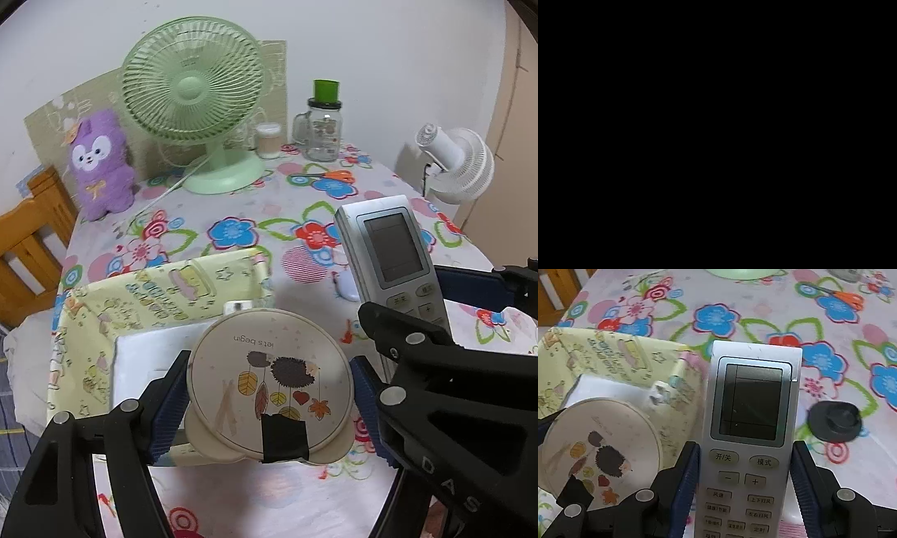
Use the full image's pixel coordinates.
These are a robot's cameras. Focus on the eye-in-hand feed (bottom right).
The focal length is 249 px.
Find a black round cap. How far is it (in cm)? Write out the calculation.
Location: (834, 421)
Edges: (834, 401), (834, 444)
Apparent span = 444 - 401 = 43 px
Real span ≈ 5.0 cm
Distance = focal length · real span / apparent span = 249 · 5.0 / 43 = 29.0 cm
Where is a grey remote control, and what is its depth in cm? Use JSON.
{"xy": [751, 432], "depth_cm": 11.3}
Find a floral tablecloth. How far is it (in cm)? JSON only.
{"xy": [827, 335], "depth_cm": 36.5}
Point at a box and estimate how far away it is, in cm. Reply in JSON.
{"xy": [603, 355], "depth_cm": 24.5}
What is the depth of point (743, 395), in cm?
11.5
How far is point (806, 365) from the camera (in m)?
0.331
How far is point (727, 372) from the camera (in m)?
0.117
